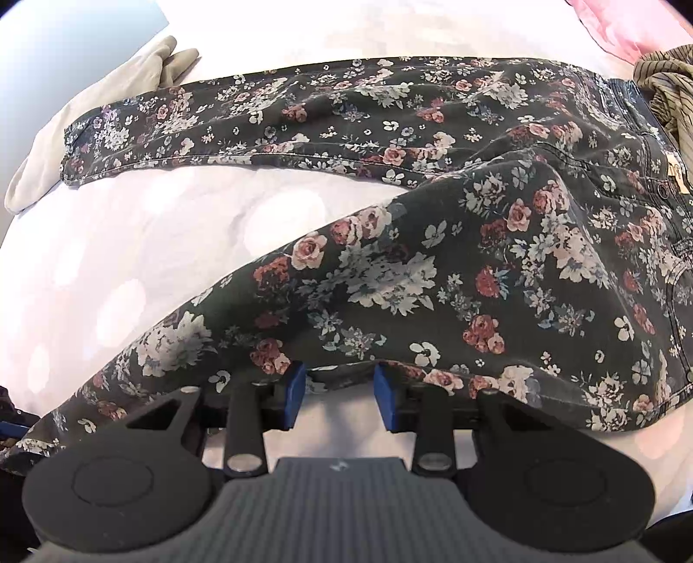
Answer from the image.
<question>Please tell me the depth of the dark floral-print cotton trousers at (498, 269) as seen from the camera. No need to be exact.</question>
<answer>approx. 17cm</answer>
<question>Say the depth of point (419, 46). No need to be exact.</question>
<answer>approx. 36cm</answer>
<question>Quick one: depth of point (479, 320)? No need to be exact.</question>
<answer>approx. 17cm</answer>
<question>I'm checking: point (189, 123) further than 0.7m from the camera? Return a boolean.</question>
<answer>false</answer>
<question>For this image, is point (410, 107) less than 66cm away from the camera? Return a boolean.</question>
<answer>true</answer>
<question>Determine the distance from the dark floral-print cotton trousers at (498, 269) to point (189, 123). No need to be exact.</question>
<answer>approx. 41cm</answer>
